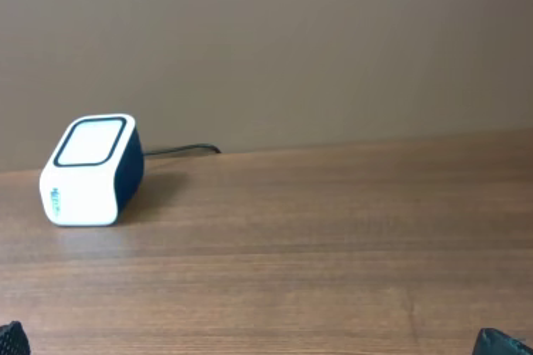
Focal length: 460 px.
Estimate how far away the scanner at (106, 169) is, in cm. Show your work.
True size: about 10.8 cm
Opposite edges: (44, 169), (143, 169)
Size in the image = 143 - 44 = 99 px
Depth = focal length * true size / size in the image = 460 * 10.8 / 99 = 50.2 cm
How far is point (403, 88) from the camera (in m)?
0.572
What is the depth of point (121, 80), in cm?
59.7
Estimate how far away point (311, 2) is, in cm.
53.1
